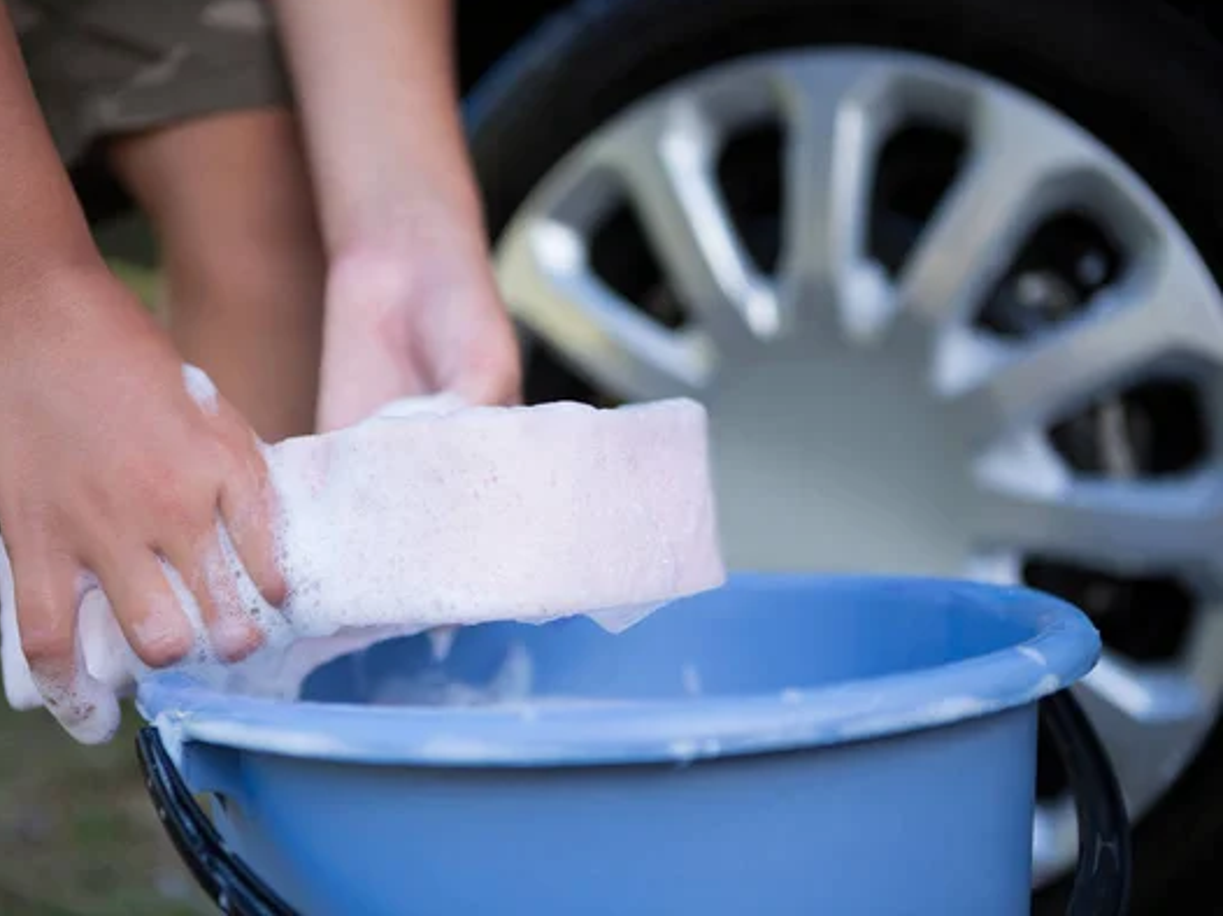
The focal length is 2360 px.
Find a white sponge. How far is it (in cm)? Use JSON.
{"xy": [435, 538], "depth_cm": 71.0}
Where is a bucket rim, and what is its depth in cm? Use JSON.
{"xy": [668, 719], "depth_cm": 64.2}
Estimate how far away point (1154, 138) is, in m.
1.06
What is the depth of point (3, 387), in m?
0.73
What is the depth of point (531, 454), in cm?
71.4
